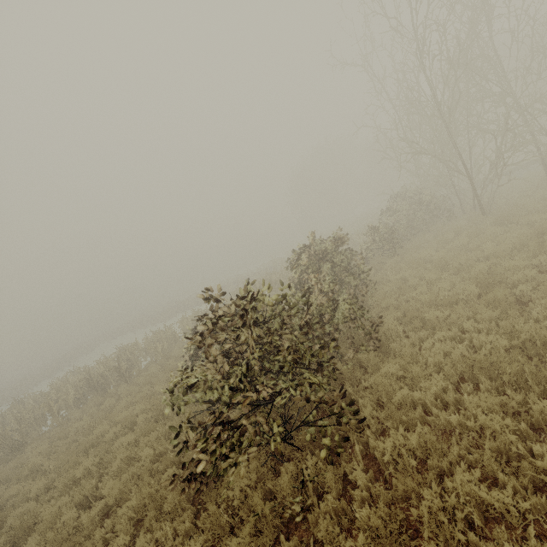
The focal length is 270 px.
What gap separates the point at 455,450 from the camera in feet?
13.2

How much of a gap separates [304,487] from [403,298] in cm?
718

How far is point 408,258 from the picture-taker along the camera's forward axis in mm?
13406

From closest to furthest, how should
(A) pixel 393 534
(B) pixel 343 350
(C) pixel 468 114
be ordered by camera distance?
(A) pixel 393 534 < (B) pixel 343 350 < (C) pixel 468 114

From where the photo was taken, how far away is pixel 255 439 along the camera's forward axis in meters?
6.18

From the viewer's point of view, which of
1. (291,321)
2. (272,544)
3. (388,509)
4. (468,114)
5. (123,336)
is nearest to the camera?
(388,509)

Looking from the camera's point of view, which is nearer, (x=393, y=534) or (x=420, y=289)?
(x=393, y=534)

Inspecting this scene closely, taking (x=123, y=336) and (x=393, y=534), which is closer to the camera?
(x=393, y=534)

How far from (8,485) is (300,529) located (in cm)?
1238

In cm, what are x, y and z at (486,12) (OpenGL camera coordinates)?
(1170, 1432, -1500)

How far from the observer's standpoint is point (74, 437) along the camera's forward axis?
11.4 metres

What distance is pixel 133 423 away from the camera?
995 centimetres

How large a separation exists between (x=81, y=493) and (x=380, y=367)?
8.49 meters

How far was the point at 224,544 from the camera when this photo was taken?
4.28m

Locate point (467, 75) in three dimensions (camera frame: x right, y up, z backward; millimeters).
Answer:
(11303, 11552, -15969)

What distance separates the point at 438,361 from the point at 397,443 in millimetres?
2457

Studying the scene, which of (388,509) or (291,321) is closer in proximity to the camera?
(388,509)

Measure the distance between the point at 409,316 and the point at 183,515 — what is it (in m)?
7.24

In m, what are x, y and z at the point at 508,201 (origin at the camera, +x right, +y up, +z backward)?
(13.52, 4.16, -15.77)

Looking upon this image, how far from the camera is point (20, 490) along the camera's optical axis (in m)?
8.88

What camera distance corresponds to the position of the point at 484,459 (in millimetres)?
4004

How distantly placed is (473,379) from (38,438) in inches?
717
